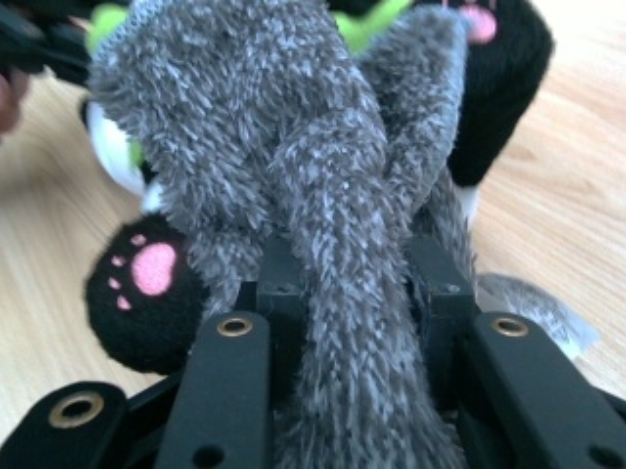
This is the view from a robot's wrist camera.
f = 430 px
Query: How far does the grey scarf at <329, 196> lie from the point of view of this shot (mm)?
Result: 85 mm
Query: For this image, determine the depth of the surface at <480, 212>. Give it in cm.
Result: 22.5 cm
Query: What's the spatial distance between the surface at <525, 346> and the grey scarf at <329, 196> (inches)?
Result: 1.7 in
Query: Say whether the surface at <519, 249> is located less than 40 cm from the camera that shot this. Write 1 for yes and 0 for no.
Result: 1
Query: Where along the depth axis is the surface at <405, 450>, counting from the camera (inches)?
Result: 2.5 in
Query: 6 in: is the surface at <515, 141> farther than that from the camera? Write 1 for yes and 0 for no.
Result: 1
